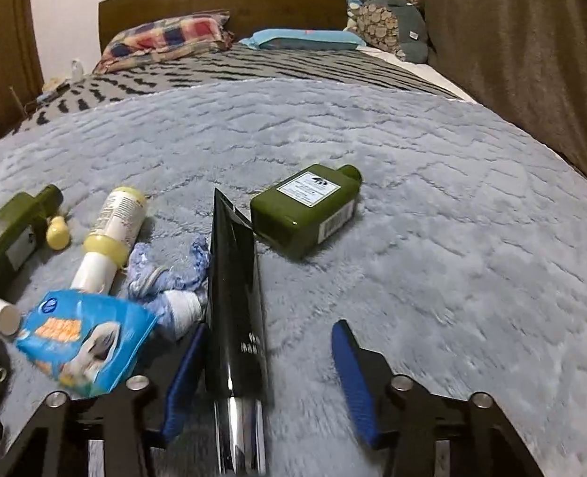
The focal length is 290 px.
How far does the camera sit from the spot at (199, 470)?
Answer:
~7.8 cm.
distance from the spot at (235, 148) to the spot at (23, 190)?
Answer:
~28.2 cm.
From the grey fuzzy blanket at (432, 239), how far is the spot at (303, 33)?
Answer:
~139.5 cm.
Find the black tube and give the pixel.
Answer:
(237, 305)
